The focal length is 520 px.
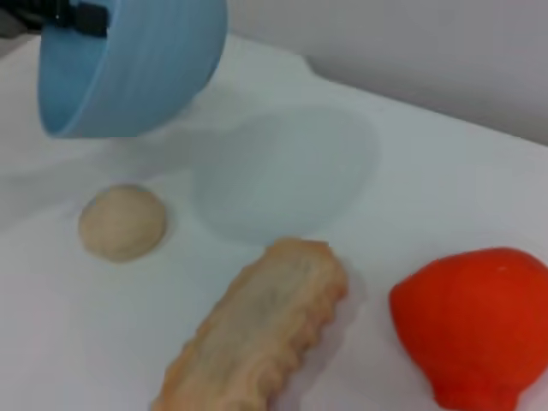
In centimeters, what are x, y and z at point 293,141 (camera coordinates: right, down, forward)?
(1.2, -5.7, 45.6)

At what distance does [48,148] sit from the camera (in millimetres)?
538

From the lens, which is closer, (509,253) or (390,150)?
(509,253)

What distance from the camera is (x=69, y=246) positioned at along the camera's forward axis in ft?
1.413

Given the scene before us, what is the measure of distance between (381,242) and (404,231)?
18 mm

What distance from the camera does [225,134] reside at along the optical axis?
0.484 meters

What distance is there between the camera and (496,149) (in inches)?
15.42

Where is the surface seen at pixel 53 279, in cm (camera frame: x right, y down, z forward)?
(-17.7, 5.7, 40.9)

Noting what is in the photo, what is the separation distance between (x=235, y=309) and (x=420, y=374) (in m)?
0.110

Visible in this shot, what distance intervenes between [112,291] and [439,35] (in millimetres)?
323

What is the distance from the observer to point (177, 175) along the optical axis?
0.461 metres

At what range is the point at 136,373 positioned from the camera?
335mm

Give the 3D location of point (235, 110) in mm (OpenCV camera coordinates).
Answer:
(-43, -94, 507)

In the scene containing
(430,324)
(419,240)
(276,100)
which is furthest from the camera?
(276,100)

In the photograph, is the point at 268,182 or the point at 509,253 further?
the point at 268,182

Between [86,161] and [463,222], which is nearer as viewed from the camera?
[463,222]

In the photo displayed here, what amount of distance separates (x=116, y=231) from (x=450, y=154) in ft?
0.845

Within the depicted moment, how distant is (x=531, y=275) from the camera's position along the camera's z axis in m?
0.245

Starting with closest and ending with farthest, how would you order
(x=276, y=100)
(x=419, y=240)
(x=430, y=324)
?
(x=430, y=324)
(x=419, y=240)
(x=276, y=100)

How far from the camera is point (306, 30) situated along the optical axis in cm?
51.0

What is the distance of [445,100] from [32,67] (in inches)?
20.36

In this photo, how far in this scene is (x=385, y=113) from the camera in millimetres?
452

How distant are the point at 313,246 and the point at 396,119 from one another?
0.186 meters
